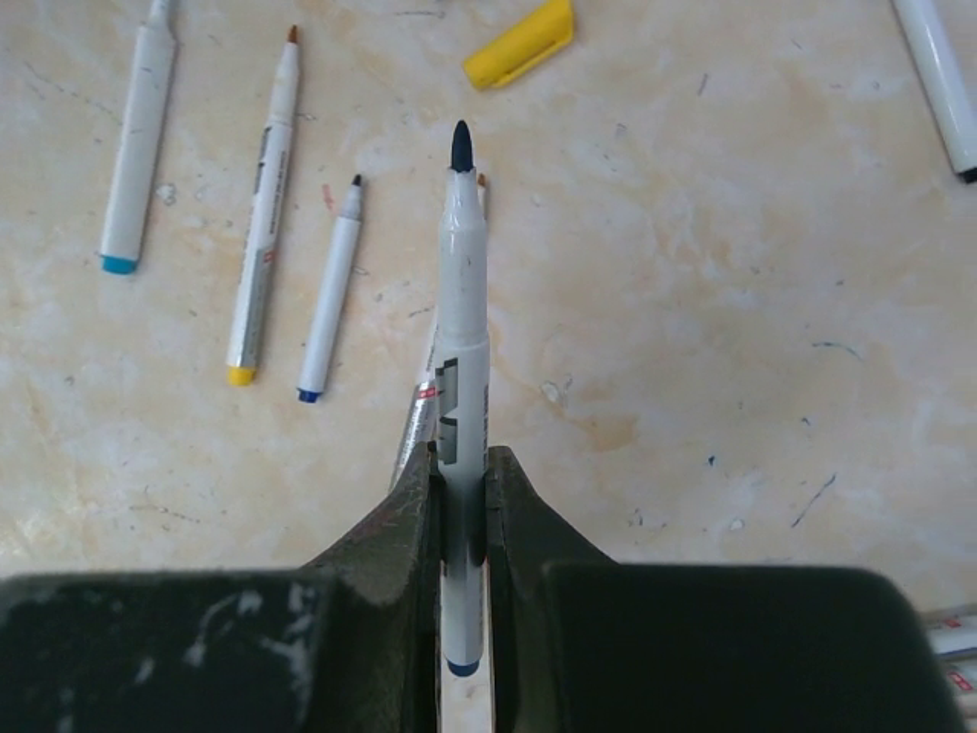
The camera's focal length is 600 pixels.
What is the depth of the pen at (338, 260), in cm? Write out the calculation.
True span ≈ 8.7 cm
Edge pixels: (307, 402), (358, 175)
Apparent span = √((358 - 307)² + (402 - 175)²) = 233 px
Depth = focal length · true span / apparent span = 600 · 8.7 / 233 = 22.4 cm
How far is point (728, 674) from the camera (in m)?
0.031
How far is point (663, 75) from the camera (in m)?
0.207
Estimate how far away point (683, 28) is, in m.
0.205
